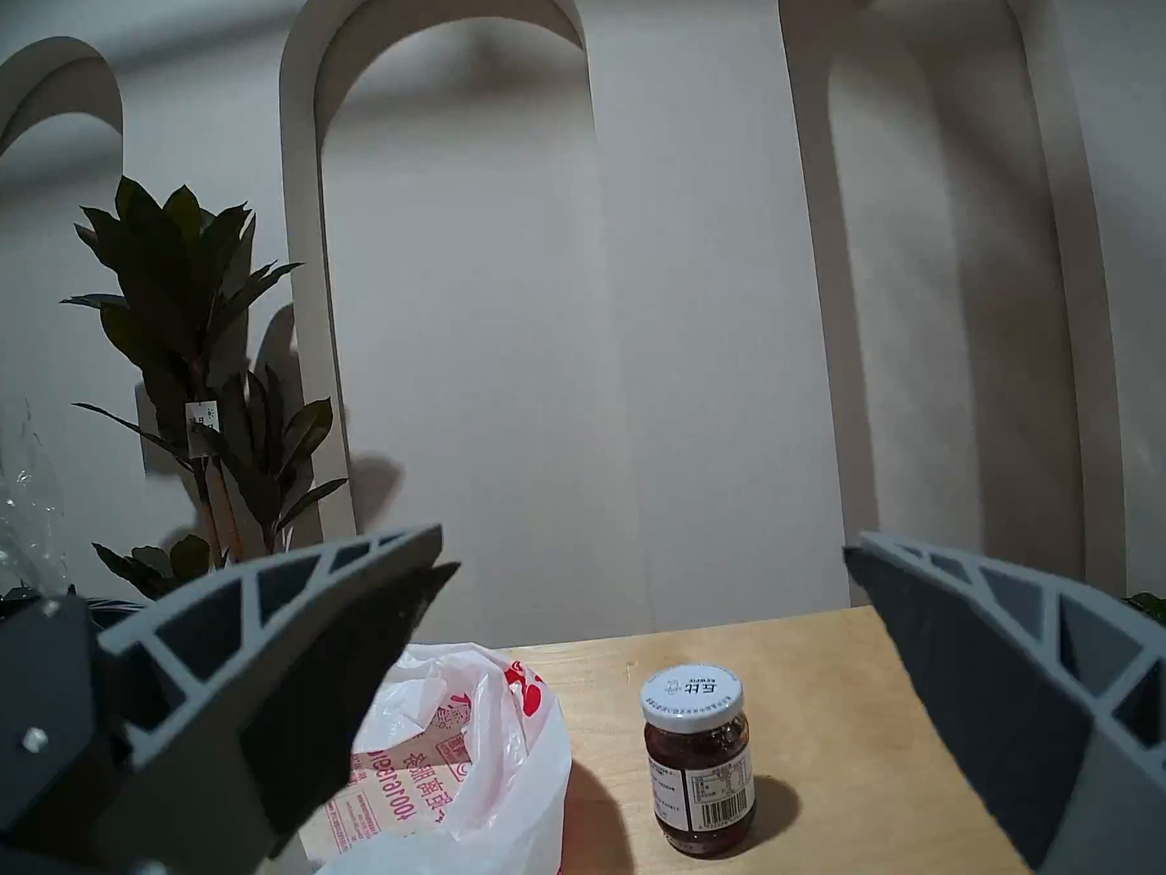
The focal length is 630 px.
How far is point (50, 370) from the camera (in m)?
1.685
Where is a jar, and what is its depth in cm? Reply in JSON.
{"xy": [695, 766], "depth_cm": 30.7}
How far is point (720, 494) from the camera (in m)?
1.515
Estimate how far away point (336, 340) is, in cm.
169.9
